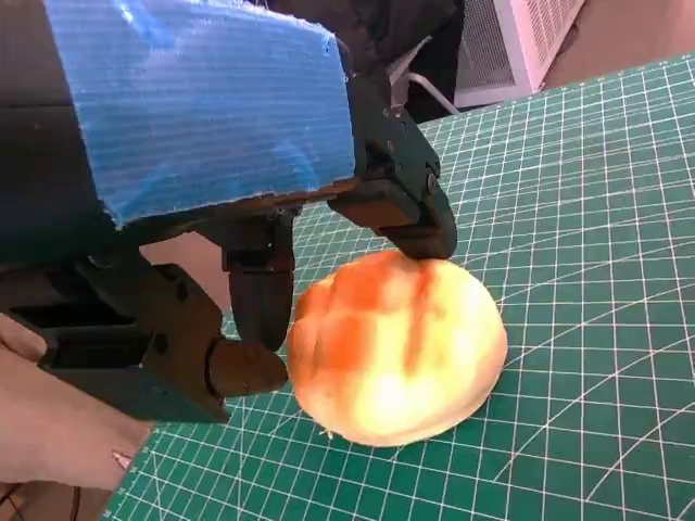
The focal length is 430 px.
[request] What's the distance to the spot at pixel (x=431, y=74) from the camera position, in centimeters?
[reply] 127.9 cm
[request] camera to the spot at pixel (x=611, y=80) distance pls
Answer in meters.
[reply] 0.242 m
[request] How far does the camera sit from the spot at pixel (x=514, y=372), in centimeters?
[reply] 15.2 cm
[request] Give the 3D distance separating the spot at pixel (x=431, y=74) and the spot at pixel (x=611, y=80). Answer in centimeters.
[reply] 114.2 cm
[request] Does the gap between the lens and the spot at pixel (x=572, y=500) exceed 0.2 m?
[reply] no
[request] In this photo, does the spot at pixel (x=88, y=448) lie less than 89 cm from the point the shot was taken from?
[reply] yes
